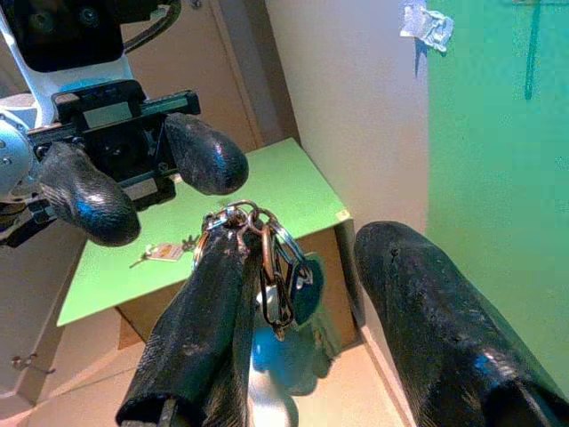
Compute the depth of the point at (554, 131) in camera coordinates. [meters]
It's 0.181 m away.
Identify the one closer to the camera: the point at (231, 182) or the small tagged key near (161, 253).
Closer: the point at (231, 182)
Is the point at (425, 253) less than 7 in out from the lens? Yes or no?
Yes
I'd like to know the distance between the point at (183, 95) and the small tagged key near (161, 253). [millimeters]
About 737 mm.
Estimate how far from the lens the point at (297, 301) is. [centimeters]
11.2 cm, roughly.
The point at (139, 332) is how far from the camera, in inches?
Its depth is about 33.2 in.
